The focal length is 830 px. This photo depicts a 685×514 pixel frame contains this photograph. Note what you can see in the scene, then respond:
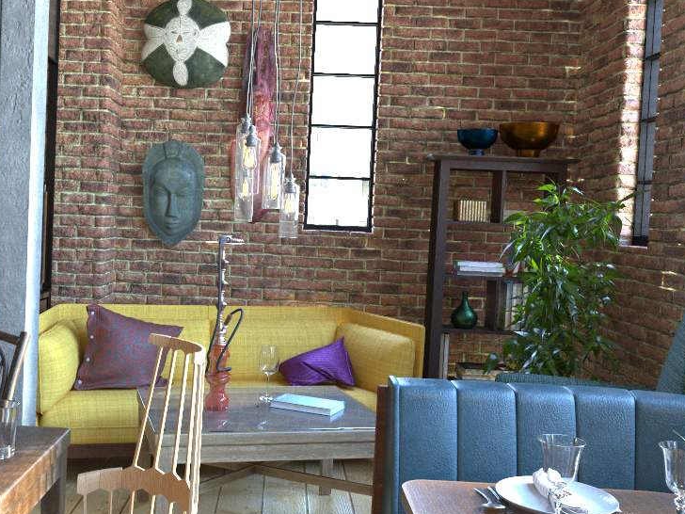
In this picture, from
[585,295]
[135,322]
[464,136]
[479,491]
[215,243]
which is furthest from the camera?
[464,136]

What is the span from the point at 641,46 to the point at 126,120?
284 centimetres

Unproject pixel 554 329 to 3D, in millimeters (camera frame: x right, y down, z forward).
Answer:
(927, 320, 3769)

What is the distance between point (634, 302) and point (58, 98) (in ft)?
10.4

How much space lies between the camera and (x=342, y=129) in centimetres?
507

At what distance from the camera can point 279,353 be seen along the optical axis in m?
4.64

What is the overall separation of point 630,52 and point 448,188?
1.13m

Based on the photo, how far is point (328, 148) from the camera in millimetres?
5065

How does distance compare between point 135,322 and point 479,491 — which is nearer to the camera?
point 479,491

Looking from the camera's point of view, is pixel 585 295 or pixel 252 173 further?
pixel 585 295

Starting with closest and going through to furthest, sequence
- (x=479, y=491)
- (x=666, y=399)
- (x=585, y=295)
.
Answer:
(x=479, y=491)
(x=666, y=399)
(x=585, y=295)

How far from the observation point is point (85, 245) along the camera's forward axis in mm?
4511

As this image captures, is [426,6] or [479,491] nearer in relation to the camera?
[479,491]

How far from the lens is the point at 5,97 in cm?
332

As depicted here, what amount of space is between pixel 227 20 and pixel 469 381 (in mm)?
3011

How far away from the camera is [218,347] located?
10.8ft

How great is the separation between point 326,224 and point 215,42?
1.27 m

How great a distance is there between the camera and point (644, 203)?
4.36m

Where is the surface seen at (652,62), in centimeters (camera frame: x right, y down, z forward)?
(154, -98, 433)

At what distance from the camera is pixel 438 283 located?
184 inches

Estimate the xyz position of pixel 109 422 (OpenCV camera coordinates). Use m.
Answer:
(-1.09, 0.77, 3.80)

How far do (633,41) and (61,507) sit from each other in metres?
3.58

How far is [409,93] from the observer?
4.97 meters
